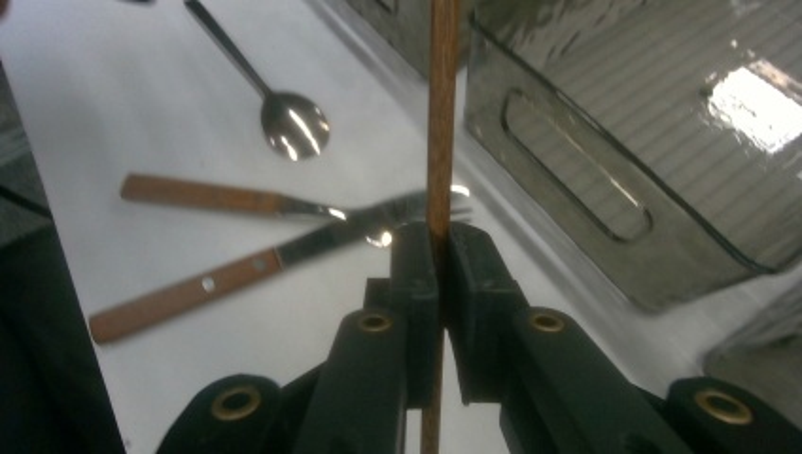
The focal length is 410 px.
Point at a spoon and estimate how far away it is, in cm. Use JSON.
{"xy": [294, 118], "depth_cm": 25.7}
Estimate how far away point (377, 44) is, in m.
0.282
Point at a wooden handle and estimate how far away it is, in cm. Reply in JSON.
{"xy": [137, 314], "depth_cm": 20.4}
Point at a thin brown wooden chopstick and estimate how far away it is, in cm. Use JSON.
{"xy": [443, 44], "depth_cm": 8.1}
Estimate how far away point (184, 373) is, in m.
0.201
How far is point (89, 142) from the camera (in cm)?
26.3
